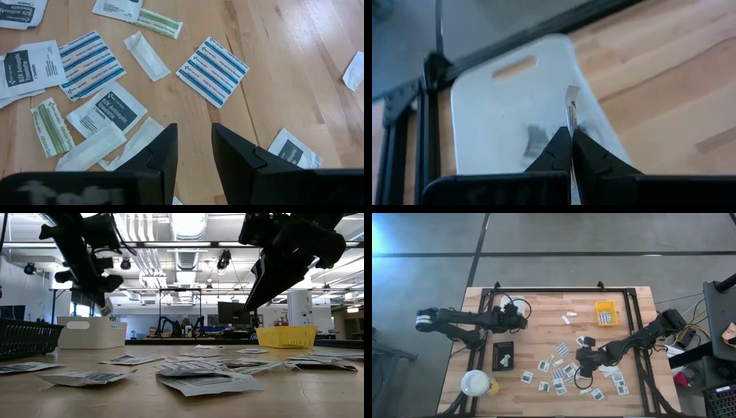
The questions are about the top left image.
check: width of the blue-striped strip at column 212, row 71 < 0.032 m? no
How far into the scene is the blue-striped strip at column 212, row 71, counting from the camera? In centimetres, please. 20.5 cm or so.
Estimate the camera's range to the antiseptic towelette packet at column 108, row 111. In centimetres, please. That's 17.5 cm.
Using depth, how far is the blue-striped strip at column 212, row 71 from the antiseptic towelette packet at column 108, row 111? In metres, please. Looks like 0.115 m.
